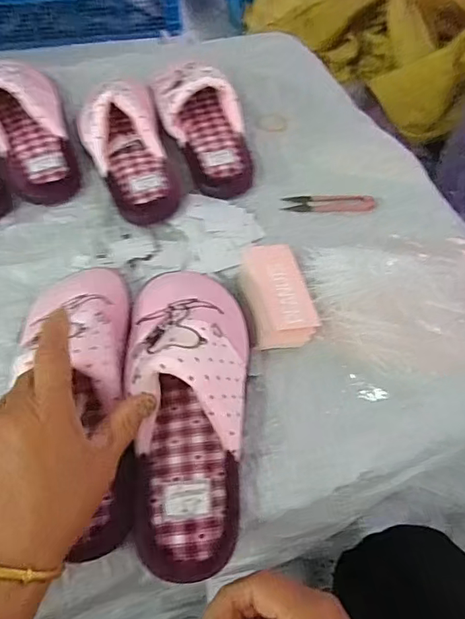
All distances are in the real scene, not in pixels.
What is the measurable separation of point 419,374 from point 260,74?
478 millimetres

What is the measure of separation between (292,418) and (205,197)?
266 millimetres

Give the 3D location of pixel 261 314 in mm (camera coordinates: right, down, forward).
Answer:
(26, 5, 439)

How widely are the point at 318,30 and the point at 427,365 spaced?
1036 mm

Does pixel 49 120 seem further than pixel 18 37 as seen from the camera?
No

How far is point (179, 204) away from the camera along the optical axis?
1.750ft

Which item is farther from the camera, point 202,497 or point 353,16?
point 353,16

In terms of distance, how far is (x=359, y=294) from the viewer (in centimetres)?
44.4

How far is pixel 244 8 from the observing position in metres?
1.477

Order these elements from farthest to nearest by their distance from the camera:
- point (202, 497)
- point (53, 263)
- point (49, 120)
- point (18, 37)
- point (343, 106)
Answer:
point (18, 37), point (343, 106), point (49, 120), point (53, 263), point (202, 497)

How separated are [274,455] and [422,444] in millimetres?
128

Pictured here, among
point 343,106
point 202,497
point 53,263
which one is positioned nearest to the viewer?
point 202,497

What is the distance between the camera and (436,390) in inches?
16.28

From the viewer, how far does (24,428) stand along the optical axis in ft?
0.920

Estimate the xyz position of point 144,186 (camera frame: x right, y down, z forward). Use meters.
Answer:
(-0.096, -0.134, 0.520)

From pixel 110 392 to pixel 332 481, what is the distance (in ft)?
0.626

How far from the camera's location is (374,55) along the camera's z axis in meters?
1.151

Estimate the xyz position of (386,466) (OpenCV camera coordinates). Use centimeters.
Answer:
(12.8, 13.1, 39.7)

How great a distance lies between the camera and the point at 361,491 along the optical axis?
0.404 meters

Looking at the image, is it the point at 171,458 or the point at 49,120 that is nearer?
the point at 171,458

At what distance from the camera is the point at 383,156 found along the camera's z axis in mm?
586

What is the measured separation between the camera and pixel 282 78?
0.669 meters

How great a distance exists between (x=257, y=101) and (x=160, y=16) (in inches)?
49.12
